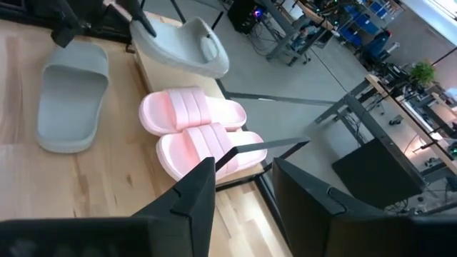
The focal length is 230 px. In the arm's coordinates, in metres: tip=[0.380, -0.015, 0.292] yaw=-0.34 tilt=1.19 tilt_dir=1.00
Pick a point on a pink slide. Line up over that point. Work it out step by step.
Pink slide: at (178, 109)
Spot straight below the gripper: below the picture
Error right in the picture: about 0.008 m
Error up in the picture: about 0.255 m
Picture right, in the arm's axes = (cos(yaw), sin(yaw)) = (cos(-0.34), sin(-0.34)) = (0.943, -0.333)
Picture up, in the arm's axes = (-sin(yaw), cos(yaw)) = (0.333, 0.943)
Move = error right * picture right + error up * picture up = 0.008 * (0.943, -0.333) + 0.255 * (0.333, 0.943) = (0.092, 0.238) m
Goal = tip + move = (0.380, -0.015) + (0.092, 0.238) = (0.472, 0.223) m
Length of the move = sqrt(0.092^2 + 0.238^2) = 0.255 m
Lined up before moving (within 0.02 m)? 0.255 >= 0.02, so no
